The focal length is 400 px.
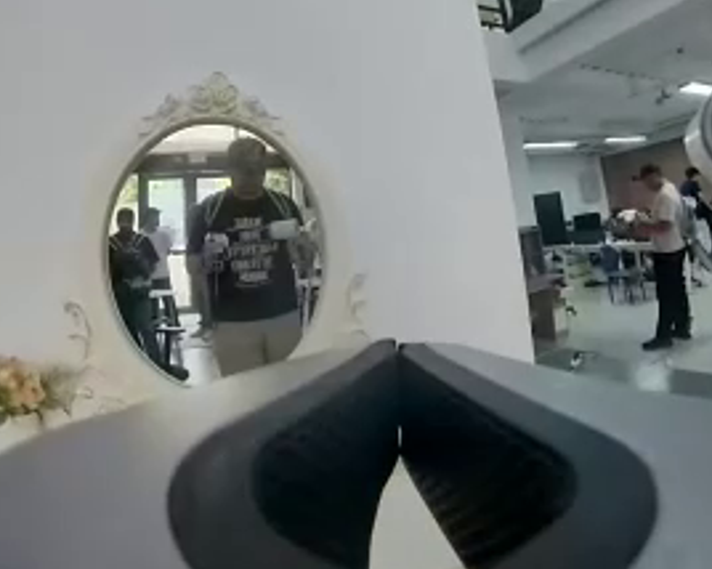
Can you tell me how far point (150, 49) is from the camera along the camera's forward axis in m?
0.70

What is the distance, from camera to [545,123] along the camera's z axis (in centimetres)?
487.2

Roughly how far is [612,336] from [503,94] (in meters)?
2.83

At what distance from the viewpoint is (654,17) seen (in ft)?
6.51

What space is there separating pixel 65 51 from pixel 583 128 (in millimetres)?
6200

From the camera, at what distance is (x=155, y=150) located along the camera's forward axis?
0.74m

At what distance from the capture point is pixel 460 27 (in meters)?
1.01

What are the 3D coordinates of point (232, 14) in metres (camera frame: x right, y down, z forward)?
(-0.300, -0.594, 0.754)

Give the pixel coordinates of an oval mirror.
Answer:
(216, 251)

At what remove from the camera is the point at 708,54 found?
279.7 cm

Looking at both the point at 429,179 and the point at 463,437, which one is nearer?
the point at 463,437

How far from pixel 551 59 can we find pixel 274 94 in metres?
3.33

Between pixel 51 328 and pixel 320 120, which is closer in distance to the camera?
pixel 51 328

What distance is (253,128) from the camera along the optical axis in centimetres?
79.8

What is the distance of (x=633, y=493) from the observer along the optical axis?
0.05 metres

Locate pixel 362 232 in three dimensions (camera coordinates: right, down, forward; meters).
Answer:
(0.015, -0.116, 0.915)

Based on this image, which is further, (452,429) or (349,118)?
(349,118)

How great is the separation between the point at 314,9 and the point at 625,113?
5666 mm
